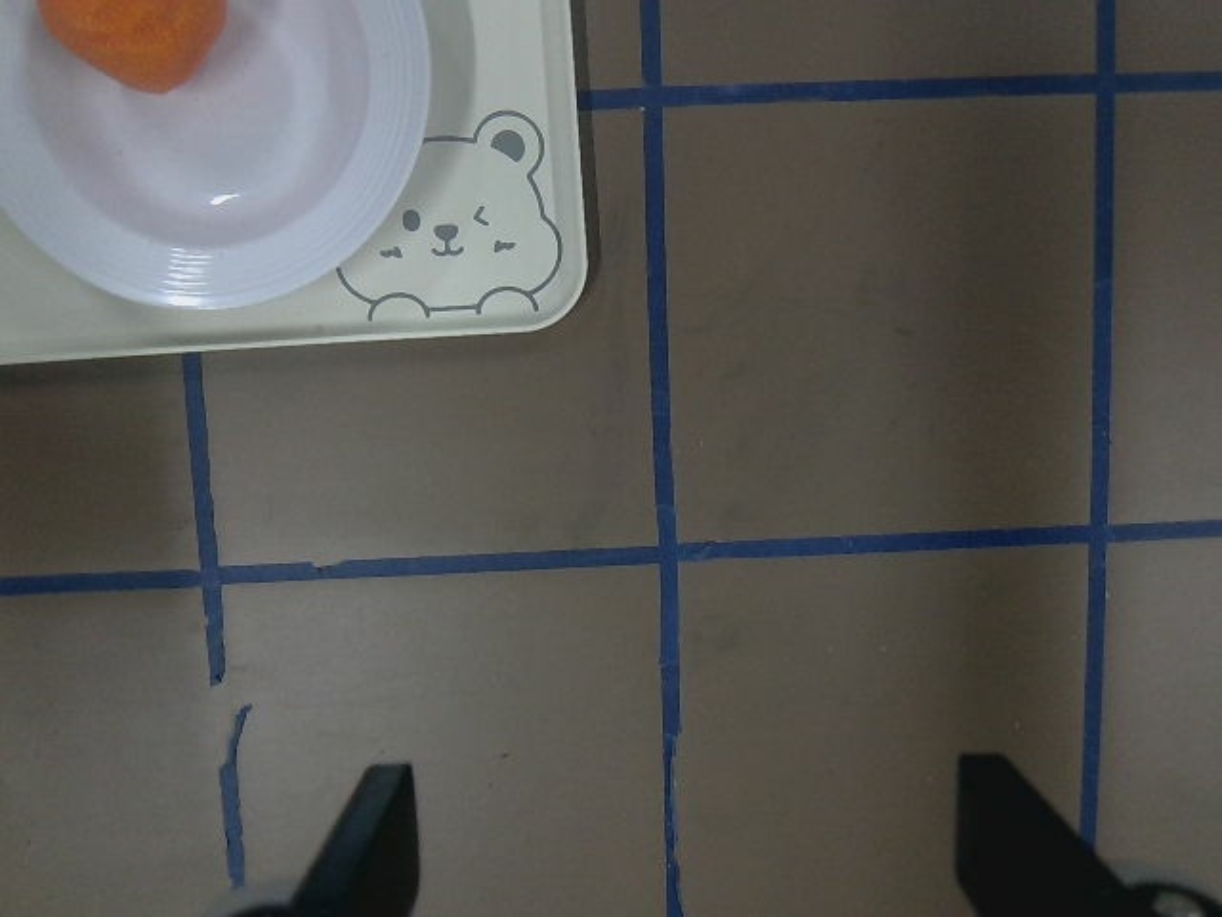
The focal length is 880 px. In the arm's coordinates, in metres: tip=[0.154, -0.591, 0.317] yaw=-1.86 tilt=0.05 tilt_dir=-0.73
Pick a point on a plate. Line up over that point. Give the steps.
Plate: at (289, 213)
Spot straight below the gripper: (627, 538)
Error right in the image ≈ -0.168 m
Error up in the image ≈ 0.171 m
Image right, in the arm's axes = (cos(yaw), sin(yaw)) = (cos(-1.86), sin(-1.86)) = (-0.285, -0.958)
Image up, in the arm's axes = (-sin(yaw), cos(yaw)) = (0.958, -0.285)
Move = error right × image right + error up × image up = -0.168 × (-0.285, -0.958) + 0.171 × (0.958, -0.285) = (0.212, 0.112) m
Target = tip + move = (0.154, -0.591) + (0.212, 0.112) = (0.366, -0.479) m
Length of the move = √(0.212² + 0.112²) = 0.240 m
Lined up before moving (within 0.02 m)? 0.240 ≥ 0.02, so no
